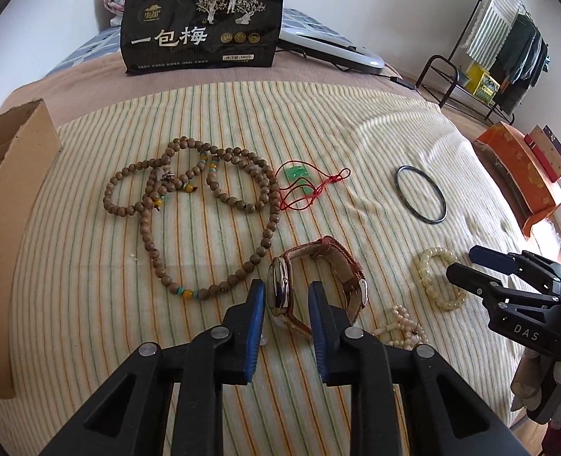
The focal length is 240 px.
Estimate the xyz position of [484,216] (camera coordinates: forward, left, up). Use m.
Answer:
(0.226, -0.269, 0.015)

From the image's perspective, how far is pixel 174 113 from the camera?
20.5cm

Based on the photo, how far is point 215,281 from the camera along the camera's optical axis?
133 mm

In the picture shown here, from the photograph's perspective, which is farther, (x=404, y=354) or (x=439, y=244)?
(x=439, y=244)

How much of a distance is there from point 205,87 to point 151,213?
0.588 feet

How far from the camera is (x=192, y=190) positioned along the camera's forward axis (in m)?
0.16

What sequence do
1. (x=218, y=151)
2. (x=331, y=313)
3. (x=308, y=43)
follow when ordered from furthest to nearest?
(x=308, y=43), (x=218, y=151), (x=331, y=313)

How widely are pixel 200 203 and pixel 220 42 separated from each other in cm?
26.7

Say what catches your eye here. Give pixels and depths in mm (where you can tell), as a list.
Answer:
- wooden bead necklace (192, 216)
- ring light (334, 50)
- red-strapped watch (278, 293): 118 mm
- clothes rack (456, 76): 1078 mm
- black printed bag (203, 27)
- open cardboard box (10, 216)

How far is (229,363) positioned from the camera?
6.4 centimetres

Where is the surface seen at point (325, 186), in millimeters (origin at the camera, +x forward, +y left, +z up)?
(186, -36, 33)

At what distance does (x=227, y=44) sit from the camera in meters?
0.26

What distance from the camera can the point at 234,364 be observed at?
6.4 cm

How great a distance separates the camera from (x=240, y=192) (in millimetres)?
168

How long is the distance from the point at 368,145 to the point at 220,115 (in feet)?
0.51

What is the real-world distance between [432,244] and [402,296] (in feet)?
0.22

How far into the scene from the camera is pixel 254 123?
21.4 centimetres

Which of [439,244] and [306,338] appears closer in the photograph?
[306,338]
